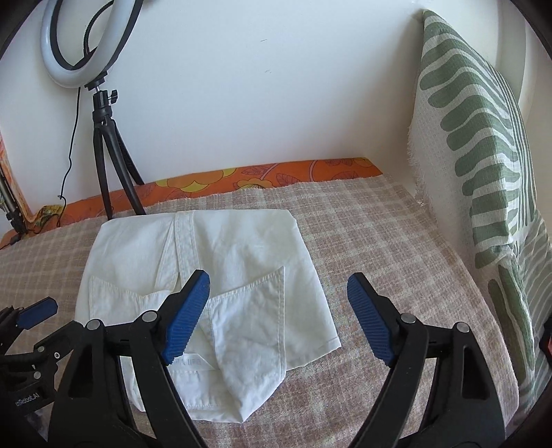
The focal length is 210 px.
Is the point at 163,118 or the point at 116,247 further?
the point at 163,118

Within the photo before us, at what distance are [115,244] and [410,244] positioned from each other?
374mm

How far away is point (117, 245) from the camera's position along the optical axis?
0.625 ft

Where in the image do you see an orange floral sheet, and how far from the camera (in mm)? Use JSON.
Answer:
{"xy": [276, 176], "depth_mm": 363}

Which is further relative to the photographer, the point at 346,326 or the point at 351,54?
the point at 351,54

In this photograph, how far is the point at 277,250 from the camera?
7.73 inches

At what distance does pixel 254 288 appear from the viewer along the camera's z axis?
173 millimetres

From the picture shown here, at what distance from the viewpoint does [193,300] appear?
8.9 cm

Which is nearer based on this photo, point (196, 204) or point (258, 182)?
point (196, 204)

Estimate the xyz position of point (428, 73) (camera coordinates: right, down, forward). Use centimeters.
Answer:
(28.3, -27.4, 23.9)

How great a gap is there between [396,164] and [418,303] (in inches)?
14.77

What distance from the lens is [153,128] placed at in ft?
0.933

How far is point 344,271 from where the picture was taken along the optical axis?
0.229 m

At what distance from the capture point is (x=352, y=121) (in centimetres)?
36.5

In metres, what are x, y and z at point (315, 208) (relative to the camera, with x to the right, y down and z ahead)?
(0.056, -0.021, 0.299)

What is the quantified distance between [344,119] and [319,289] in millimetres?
333

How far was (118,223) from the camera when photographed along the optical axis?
0.216m

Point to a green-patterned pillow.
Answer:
(483, 155)

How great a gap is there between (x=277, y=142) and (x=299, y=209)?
149 millimetres
